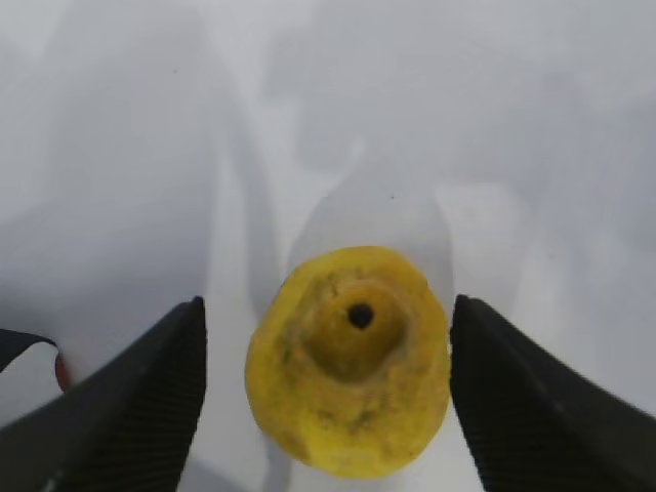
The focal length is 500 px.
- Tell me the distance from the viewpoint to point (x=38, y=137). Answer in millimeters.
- Approximately 258 millimetres
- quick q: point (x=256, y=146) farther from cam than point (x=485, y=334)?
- Yes
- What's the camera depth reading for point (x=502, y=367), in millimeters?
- Approximately 90 millimetres
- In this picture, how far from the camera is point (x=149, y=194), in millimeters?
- Approximately 238 millimetres
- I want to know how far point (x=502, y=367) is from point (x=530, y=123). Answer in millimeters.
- Approximately 142 millimetres
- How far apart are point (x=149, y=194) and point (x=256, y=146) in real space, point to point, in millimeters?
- Approximately 57 millimetres
